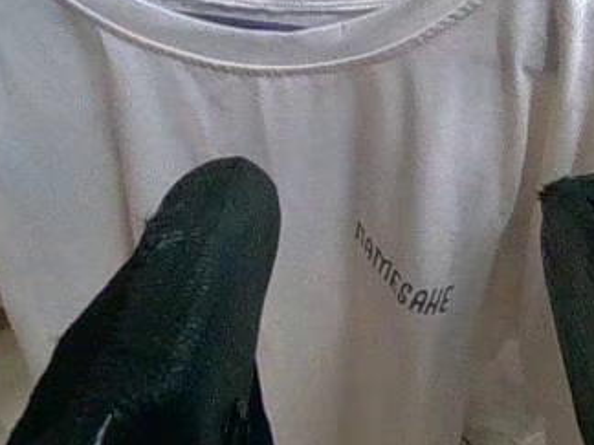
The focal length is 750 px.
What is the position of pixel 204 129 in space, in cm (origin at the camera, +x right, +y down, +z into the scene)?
(-4.6, -4.7, 37.1)

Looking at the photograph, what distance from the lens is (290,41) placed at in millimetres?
334

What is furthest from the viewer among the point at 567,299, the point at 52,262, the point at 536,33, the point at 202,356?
the point at 52,262

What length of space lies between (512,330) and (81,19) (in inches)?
12.36

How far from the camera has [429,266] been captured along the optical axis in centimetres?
39.8

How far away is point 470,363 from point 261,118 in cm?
21.2

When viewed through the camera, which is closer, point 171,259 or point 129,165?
point 171,259

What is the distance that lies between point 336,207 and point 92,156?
13.1 cm

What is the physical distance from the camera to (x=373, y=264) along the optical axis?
425mm

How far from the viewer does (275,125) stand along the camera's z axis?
1.199ft

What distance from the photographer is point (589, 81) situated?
1.052 ft

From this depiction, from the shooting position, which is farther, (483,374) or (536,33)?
(483,374)

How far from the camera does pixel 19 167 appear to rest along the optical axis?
0.40 m

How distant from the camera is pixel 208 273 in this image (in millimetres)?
75

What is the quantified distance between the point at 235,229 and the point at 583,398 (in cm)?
4.4

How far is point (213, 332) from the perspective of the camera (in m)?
0.07

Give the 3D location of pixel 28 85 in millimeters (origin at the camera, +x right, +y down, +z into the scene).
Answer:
(-132, -68, 367)

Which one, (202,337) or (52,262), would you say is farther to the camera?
(52,262)

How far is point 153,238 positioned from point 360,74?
275mm

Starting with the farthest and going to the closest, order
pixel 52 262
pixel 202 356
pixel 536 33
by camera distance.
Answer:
pixel 52 262 → pixel 536 33 → pixel 202 356

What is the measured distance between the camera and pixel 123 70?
0.35 m

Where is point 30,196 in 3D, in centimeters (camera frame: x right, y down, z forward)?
(-14.5, -1.5, 41.4)

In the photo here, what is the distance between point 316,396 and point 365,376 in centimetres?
4.7
